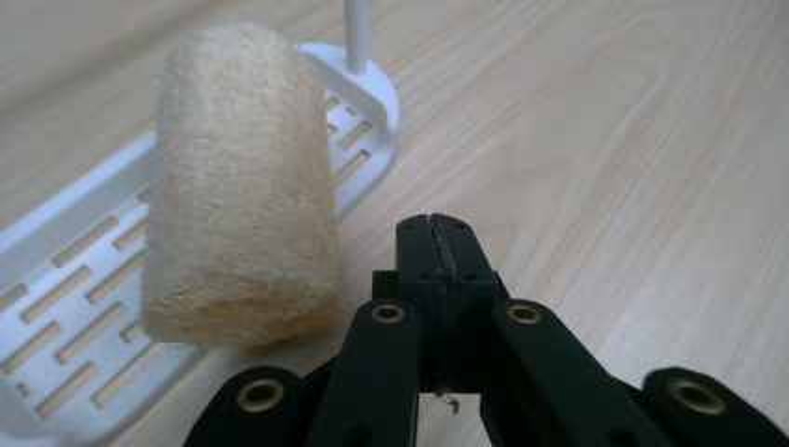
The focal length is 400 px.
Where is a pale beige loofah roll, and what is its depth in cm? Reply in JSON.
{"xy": [237, 187], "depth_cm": 9.2}
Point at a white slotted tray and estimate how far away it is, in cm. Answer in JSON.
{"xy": [64, 280], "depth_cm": 12.7}
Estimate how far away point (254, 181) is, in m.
0.094
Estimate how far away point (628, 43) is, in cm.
19.6
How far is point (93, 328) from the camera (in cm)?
12.2
